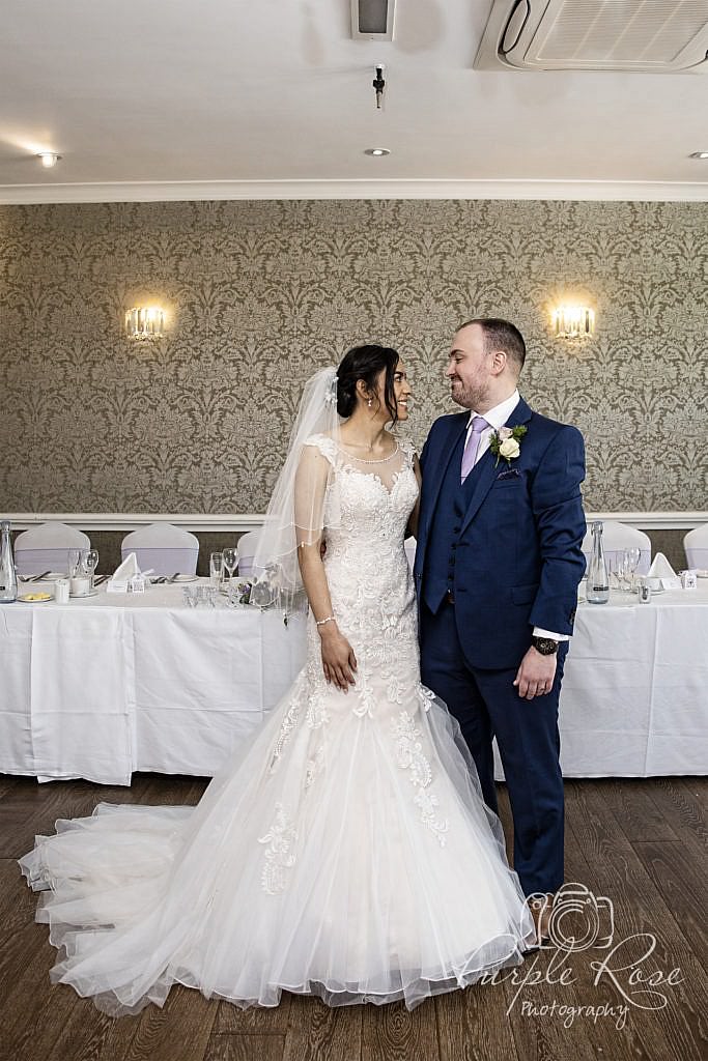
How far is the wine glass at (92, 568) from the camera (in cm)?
401.2
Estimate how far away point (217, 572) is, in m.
3.982
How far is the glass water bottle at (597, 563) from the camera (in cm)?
372.5
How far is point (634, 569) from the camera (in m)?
3.877
